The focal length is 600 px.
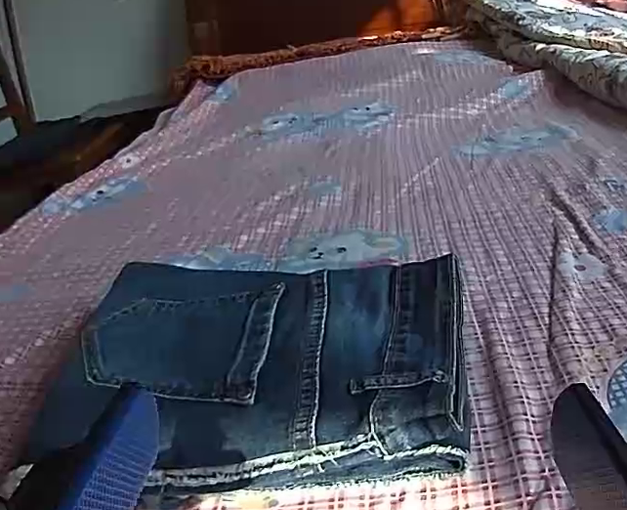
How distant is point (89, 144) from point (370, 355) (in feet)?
4.631

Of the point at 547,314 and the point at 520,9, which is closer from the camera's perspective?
the point at 547,314

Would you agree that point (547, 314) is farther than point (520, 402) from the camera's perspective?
Yes

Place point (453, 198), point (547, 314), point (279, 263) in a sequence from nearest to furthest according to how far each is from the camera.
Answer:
point (547, 314), point (279, 263), point (453, 198)

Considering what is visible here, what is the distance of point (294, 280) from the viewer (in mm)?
454

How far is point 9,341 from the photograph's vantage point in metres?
0.519

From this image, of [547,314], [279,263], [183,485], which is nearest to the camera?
[183,485]

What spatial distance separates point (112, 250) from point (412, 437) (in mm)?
494

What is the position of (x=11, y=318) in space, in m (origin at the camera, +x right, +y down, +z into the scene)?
(-0.312, 0.066, 0.566)

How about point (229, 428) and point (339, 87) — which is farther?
point (339, 87)

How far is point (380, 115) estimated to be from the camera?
42.18 inches

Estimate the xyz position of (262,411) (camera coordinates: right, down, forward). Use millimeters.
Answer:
(-30, 90, 338)

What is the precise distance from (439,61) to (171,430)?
1.201m

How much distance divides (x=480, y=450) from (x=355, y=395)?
0.256 feet

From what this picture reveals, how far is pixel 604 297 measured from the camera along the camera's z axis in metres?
0.432

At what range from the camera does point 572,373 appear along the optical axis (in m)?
0.356

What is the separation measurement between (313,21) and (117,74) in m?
0.786

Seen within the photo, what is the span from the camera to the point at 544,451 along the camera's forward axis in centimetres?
30.3

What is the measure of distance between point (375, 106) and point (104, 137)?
34.22 inches

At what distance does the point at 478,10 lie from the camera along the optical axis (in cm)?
150.1

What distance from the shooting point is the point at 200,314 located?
0.436 meters

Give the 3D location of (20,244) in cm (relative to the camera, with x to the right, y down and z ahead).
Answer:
(-40.4, -1.2, 76.6)

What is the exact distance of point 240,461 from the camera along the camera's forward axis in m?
0.307
